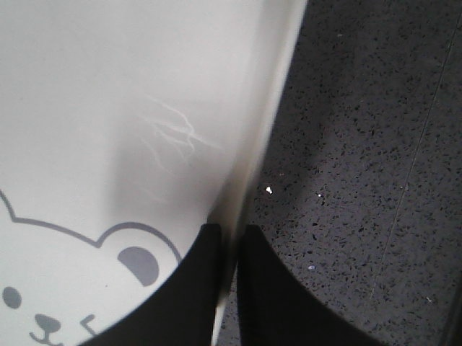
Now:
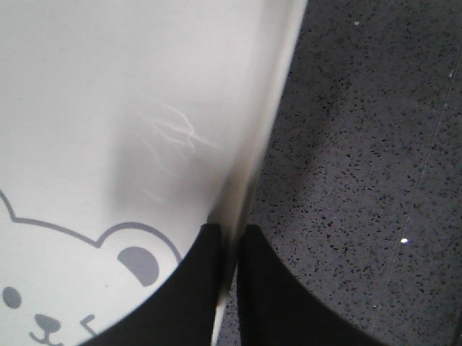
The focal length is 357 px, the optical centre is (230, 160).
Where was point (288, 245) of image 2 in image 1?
[314, 132]
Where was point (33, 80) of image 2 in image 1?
out of view
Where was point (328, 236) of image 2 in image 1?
[355, 122]
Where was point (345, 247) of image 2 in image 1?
[371, 133]
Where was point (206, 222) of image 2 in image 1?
moved
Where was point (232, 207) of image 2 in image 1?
moved
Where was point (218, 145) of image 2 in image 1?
moved
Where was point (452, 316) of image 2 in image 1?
out of view
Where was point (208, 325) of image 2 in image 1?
on the gripper
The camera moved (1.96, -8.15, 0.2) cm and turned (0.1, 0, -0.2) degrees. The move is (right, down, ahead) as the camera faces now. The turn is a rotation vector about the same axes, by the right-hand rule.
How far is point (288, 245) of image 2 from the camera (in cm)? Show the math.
In image 1: (314, 132)
Lens distortion: small
Corrected for the turn = (314, 132) rotated by (-0.1, 0, 0.2) degrees = (314, 133)
Shift in y = 133 - 245 = -112 px
Pixels from centre = 133 - 160 = -27 px
Depth = (focal length * move down - pixels from centre * move ahead) / shift = (357 * (-8.15) - (-27) * 0.2) / (-112) = (-2909.55 - (-5.4)) / (-112) = -2904.15 / (-112) = 25.9 cm
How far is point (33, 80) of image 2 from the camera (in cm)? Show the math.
In image 1: out of view, so can't triangulate
Estimated depth ≈ 13.6 cm
